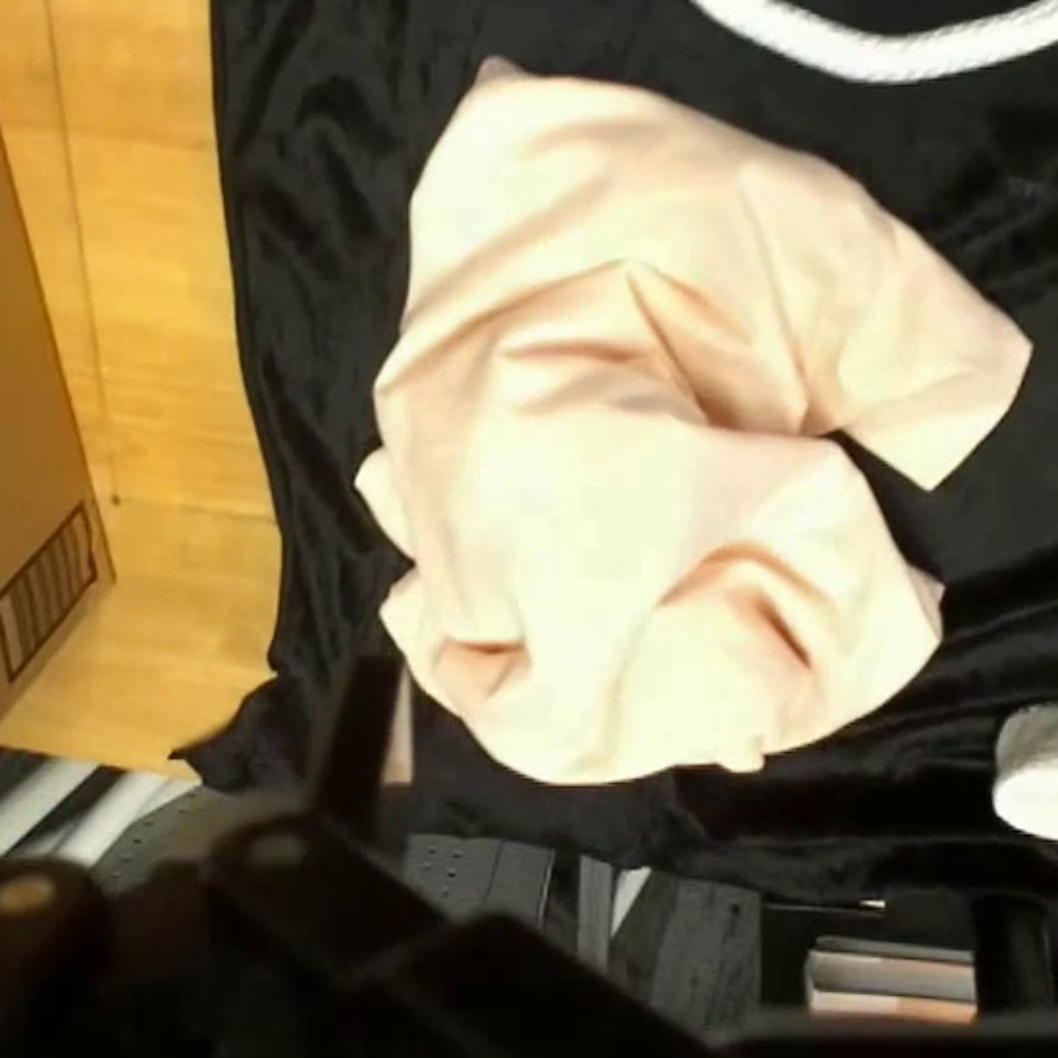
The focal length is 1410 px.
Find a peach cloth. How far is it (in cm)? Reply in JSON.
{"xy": [660, 609], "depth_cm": 46.7}
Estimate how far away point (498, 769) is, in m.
0.622
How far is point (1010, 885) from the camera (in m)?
0.563
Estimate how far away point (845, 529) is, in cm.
48.2
